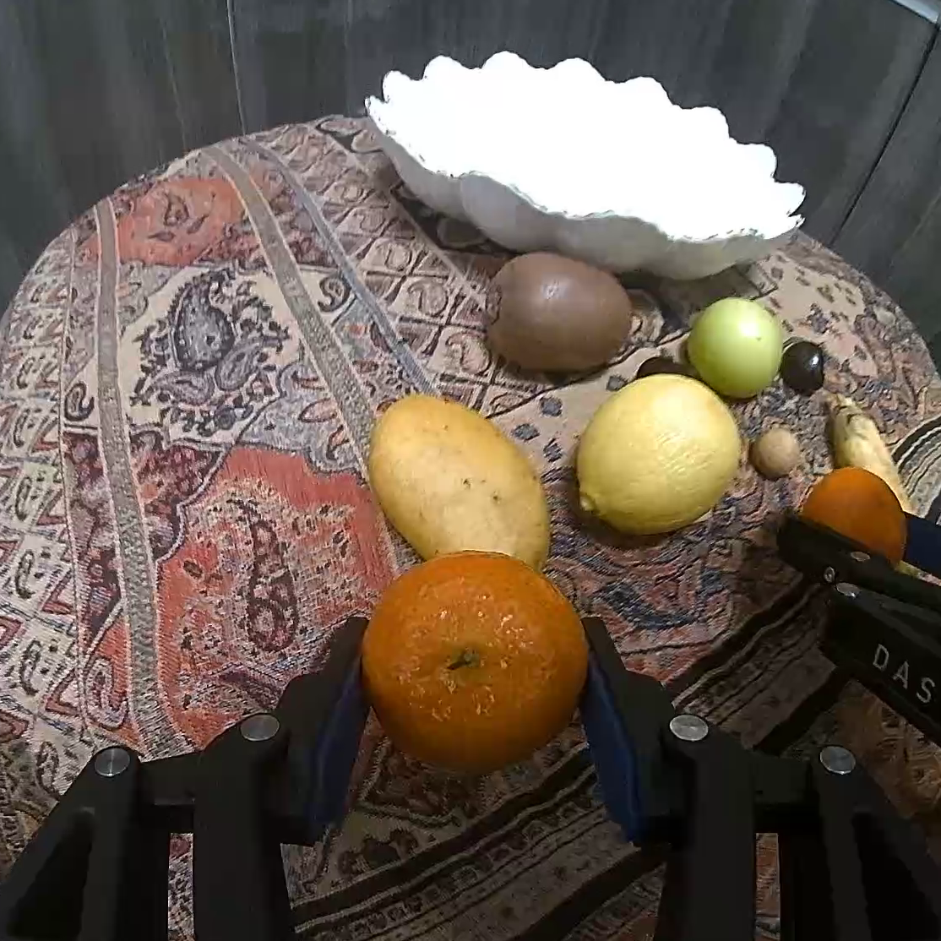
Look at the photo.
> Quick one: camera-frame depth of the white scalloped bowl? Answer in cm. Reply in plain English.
Its depth is about 33.1cm.
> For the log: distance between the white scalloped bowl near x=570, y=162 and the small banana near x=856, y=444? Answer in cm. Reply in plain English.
Roughly 28.5cm in a straight line.
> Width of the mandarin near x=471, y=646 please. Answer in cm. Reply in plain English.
Maybe 4.4cm.
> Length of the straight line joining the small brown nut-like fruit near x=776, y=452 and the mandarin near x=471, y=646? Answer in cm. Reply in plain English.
Close to 18.1cm.
